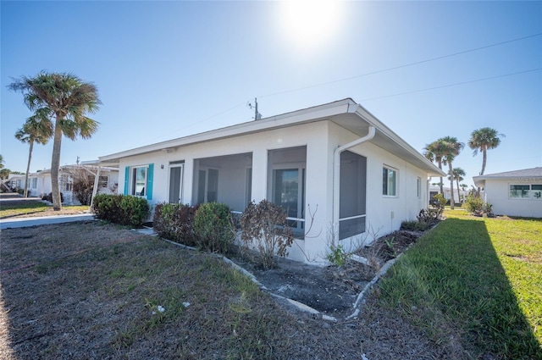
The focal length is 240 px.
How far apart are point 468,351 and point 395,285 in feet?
4.11

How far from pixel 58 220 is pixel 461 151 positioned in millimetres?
36956

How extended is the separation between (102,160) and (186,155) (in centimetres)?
676

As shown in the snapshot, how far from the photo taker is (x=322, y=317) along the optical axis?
2.78 m

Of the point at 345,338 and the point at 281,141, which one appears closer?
the point at 345,338

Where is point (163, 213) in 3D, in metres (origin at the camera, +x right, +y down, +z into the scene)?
(-2.99, 0.92, 6.59)

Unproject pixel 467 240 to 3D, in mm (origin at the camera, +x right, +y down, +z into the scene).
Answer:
(6173, 1885, 7398)

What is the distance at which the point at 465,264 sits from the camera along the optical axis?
481 cm

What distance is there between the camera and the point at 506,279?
4078 millimetres

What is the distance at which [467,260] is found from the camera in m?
5.12

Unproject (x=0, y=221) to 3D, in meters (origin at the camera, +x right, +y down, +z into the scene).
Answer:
(-11.09, 1.70, 9.67)

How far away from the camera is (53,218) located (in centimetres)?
1056

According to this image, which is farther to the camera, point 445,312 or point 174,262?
point 174,262

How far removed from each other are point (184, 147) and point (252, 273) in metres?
5.68

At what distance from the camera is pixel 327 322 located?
269cm

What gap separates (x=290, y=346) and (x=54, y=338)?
241cm

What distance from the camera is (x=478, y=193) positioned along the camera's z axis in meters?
26.3

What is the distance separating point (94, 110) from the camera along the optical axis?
14.0 m

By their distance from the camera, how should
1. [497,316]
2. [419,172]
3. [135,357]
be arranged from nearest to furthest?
[135,357] → [497,316] → [419,172]

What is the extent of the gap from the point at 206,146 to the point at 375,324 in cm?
637

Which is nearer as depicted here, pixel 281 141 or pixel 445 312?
pixel 445 312

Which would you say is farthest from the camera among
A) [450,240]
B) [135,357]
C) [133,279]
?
[450,240]

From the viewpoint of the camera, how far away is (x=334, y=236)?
16.1 feet
